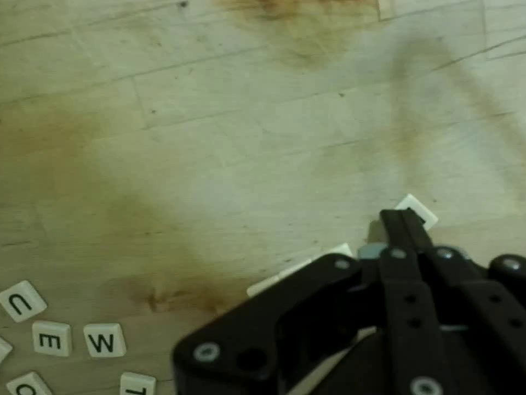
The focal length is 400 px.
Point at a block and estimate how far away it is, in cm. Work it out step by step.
Pixel: (23, 303)
Edge pixels: (7, 312), (36, 290)
Size in the image = √((36 - 7)² + (312 - 290)²) = 36 px
Physical size ≈ 2.0 cm
Depth = focal length · physical size / size in the image = 400 · 2.0 / 36 = 22.2 cm
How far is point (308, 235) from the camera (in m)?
0.193
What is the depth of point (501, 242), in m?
0.188
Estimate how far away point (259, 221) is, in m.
0.193
